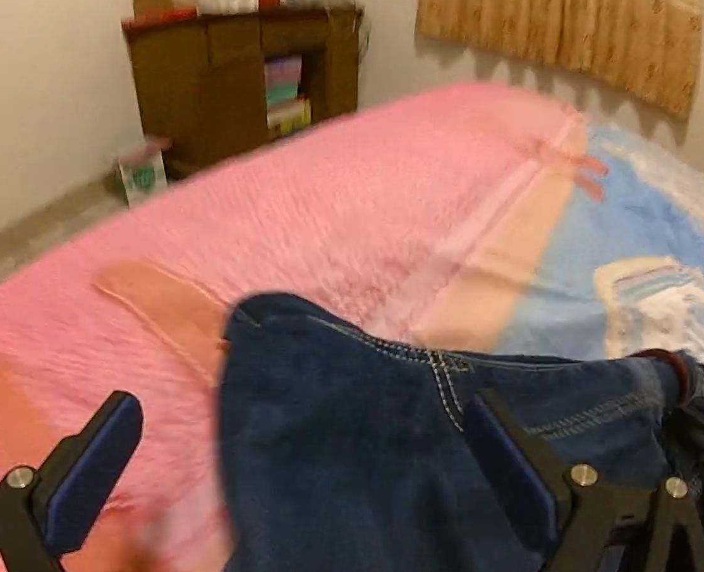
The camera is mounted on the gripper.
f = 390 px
The distance from the camera to point 164,101 comes out to 139.7 centimetres.
The actual distance between point 164,101 and point 573,182 is close to 161.0 centimetres.
Comparing point 55,296 with point 28,378, the object at greater depth is point 55,296.
Comparing how far point 467,57 and point 573,182 are from the camera, the nearer is point 573,182.
From the viewpoint of this photo, point 537,358 is 18.0 centimetres away.
